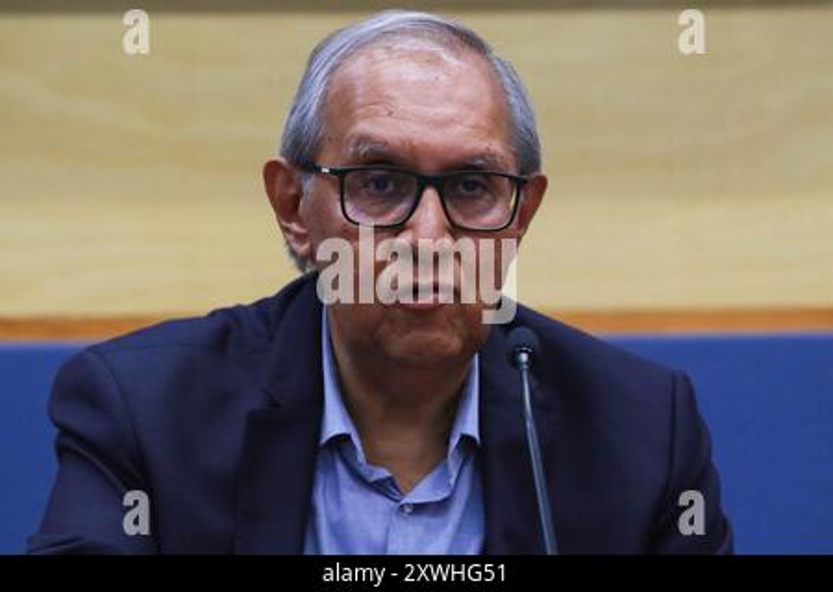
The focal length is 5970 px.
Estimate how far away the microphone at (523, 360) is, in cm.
356.3
